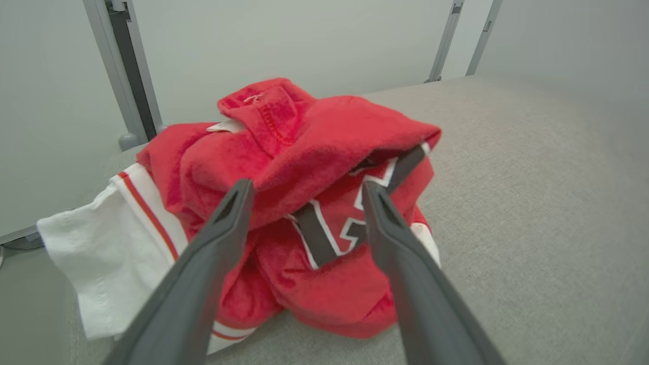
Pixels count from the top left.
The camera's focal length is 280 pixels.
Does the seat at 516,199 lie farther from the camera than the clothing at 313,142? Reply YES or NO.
YES
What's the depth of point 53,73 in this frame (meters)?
From where the picture was taken, point 53,73 is about 0.449 m away.
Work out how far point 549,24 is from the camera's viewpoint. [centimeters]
Along the camera's viewing axis, point 549,24 is 83.6 cm out.
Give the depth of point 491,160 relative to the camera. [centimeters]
The distance from the camera to point 491,160 is 38.5 cm.
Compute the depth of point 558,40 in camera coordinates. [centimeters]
The distance between the lens and point 558,40 is 83.1 cm.
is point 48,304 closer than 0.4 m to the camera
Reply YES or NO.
NO
